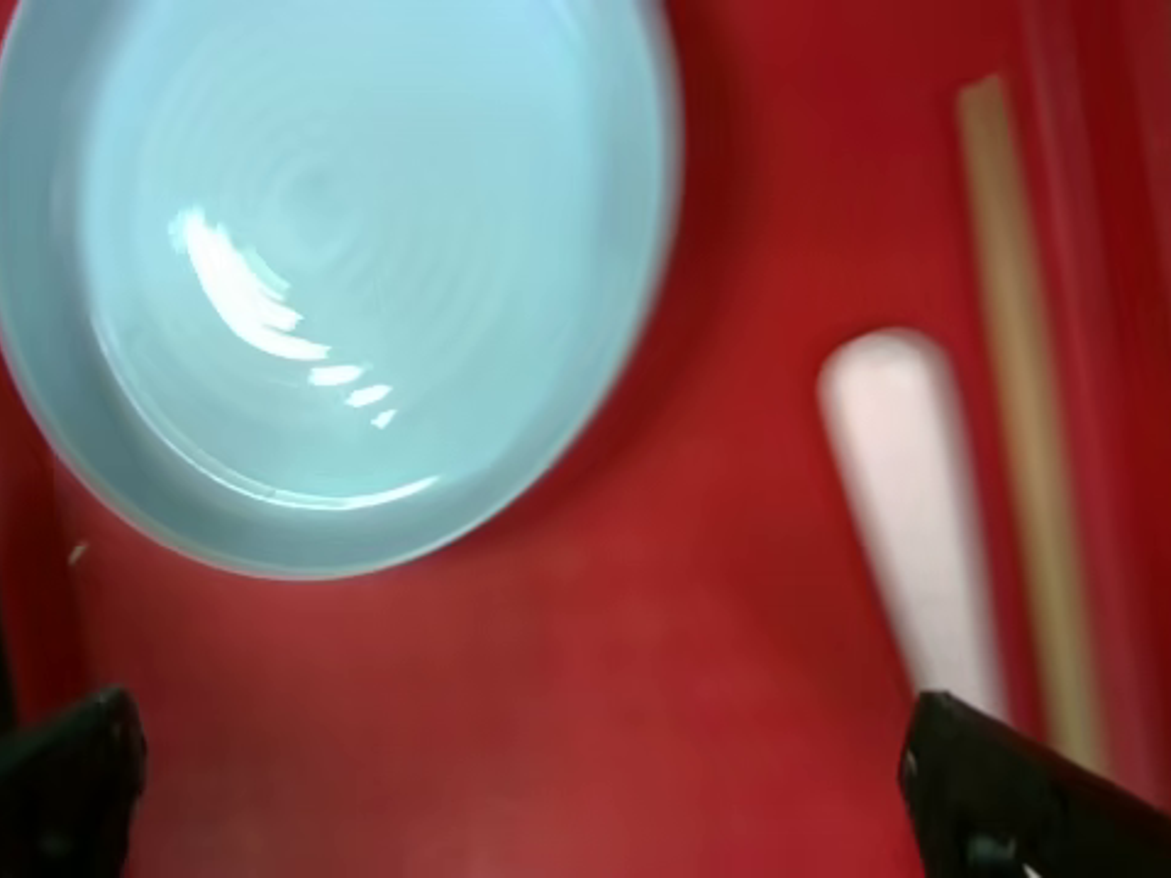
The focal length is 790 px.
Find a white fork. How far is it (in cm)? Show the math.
Location: (918, 537)
Opposite edges: (863, 541), (980, 516)
Span in pixels = √((980 - 863)² + (541 - 516)²) = 120 px
True span ≈ 2.4 cm
Distance = focal length × true span / span in pixels = 790 × 2.4 / 120 = 15.8 cm
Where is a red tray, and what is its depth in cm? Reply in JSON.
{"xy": [579, 637], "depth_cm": 19.5}
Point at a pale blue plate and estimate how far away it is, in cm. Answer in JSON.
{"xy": [330, 271], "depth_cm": 20.6}
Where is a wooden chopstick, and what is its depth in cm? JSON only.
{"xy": [1030, 393], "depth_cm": 16.3}
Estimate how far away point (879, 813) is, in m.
0.178
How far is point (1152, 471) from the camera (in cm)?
15.5
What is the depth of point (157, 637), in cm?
23.1
